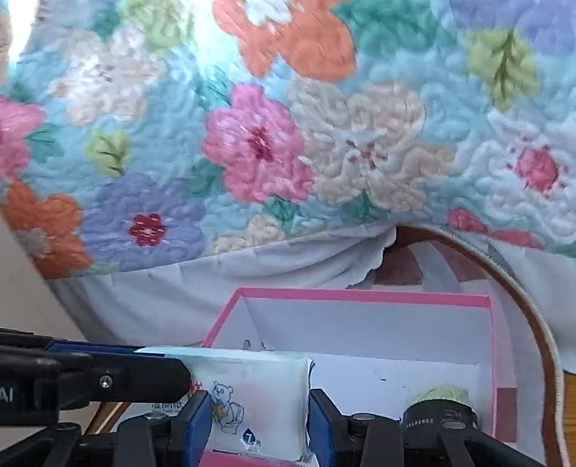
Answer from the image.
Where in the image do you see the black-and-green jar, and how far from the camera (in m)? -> column 439, row 404, 0.319 m
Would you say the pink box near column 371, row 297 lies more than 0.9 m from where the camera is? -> no
